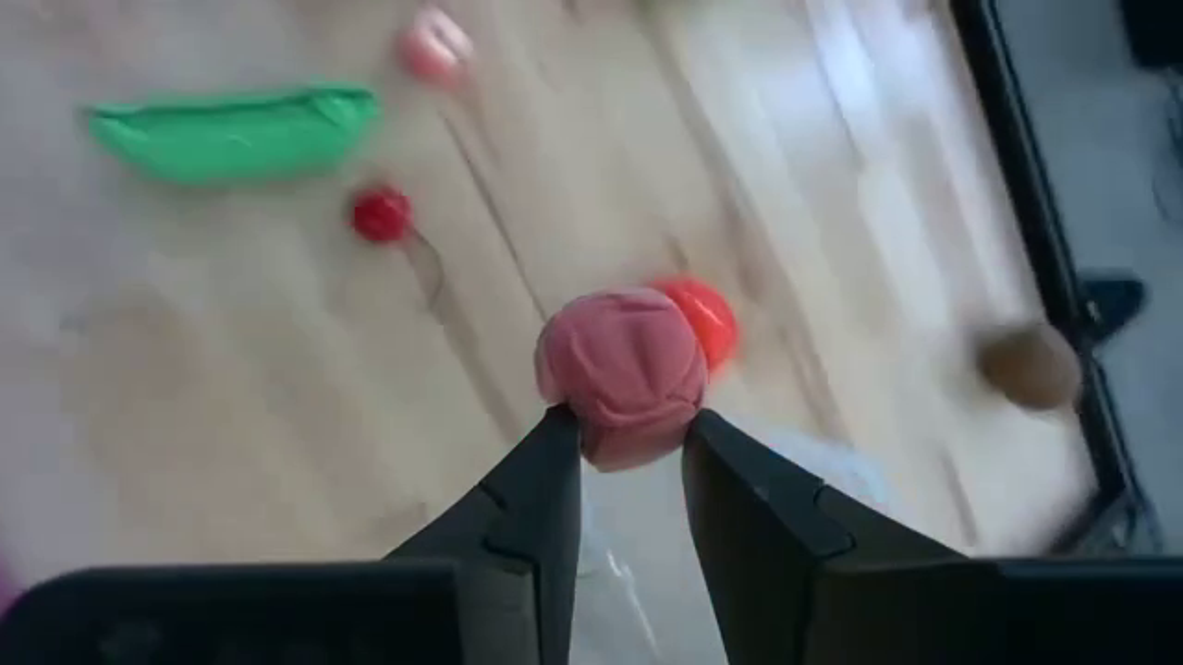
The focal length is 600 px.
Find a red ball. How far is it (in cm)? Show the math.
Pixel: (379, 202)
Endpoints: (353, 214), (411, 214)
Apparent size = 411 - 353 = 58 px
Actual size ≈ 2.3 cm
Depth = focal length * actual size / apparent size = 600 * 2.3 / 58 = 23.8 cm
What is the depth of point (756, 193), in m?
0.341
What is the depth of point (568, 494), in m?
0.077
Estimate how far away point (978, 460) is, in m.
0.420
